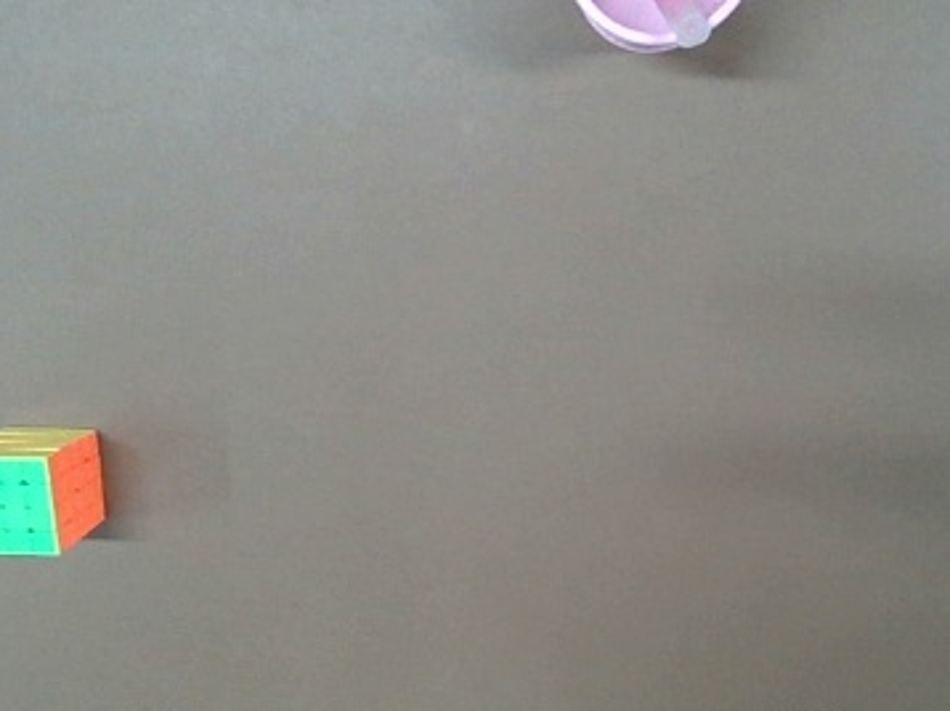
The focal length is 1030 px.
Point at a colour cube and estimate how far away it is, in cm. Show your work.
Position in the image: (27, 486)
Edges: (26, 428), (26, 553)
Size in pixels = 553 - 428 = 125 px
Real size ≈ 7.6 cm
Depth = focal length × real size / size in pixels = 1030 × 7.6 / 125 = 62.6 cm
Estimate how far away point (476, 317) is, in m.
0.600
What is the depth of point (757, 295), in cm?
58.9
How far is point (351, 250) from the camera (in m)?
0.594
